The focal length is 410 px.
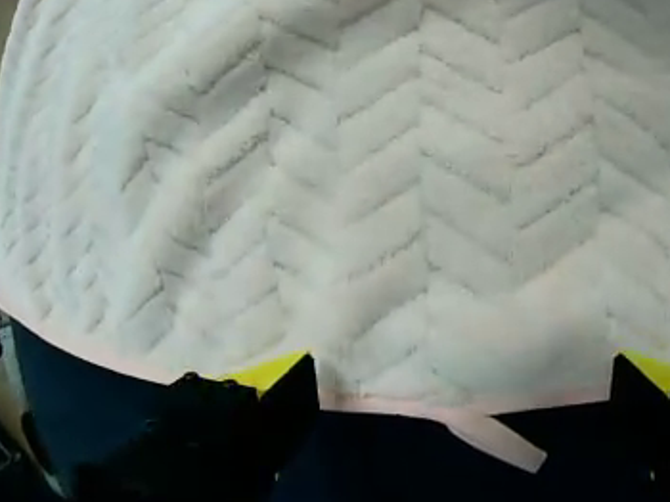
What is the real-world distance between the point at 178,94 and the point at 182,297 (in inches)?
2.80

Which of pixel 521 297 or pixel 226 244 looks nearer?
pixel 521 297

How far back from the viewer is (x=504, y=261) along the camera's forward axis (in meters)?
0.106

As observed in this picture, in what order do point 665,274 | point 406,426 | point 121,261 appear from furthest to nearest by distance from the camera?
1. point 121,261
2. point 406,426
3. point 665,274

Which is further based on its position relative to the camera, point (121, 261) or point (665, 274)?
point (121, 261)

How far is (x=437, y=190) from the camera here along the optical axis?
110 millimetres

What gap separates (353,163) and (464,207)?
0.114ft

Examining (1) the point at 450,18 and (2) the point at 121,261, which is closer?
(1) the point at 450,18

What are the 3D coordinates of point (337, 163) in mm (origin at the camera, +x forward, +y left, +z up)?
(119, 0, 26)

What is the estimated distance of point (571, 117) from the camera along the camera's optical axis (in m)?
0.096

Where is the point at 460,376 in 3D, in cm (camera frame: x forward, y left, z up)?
(11.4, -3.6, -3.8)

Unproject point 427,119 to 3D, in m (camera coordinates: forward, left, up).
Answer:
(0.109, -0.025, 0.037)

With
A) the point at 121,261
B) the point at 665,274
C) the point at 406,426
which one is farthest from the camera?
the point at 121,261

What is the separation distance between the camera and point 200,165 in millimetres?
131

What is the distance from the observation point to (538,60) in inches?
3.84

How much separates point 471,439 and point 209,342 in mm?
95

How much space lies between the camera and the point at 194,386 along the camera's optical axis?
0.295ft

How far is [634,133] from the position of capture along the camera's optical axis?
0.298 ft

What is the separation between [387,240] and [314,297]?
0.029m

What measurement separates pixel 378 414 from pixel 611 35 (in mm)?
144

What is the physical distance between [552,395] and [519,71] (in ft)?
0.328

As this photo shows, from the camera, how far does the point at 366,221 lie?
0.117m

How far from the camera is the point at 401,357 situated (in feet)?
0.389
